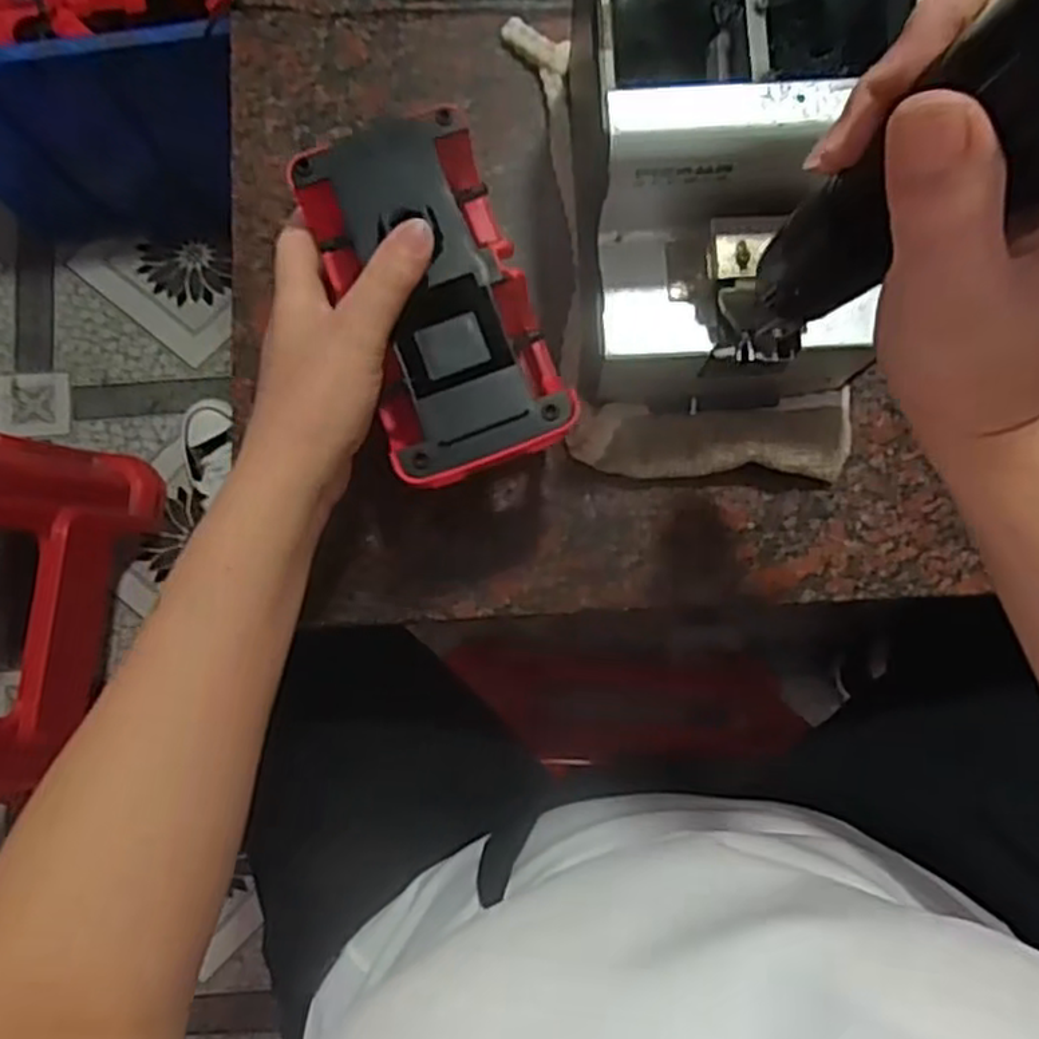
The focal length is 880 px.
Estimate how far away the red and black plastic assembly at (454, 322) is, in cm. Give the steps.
Endpoints: (370, 124), (496, 465)
Physical size ≈ 15.5 cm
Apparent size = √((496 − 370)² + (465 − 124)²) = 364 px
Distance from the camera = focal length × physical size / apparent size = 880 × 15.5 / 364 = 37.5 cm
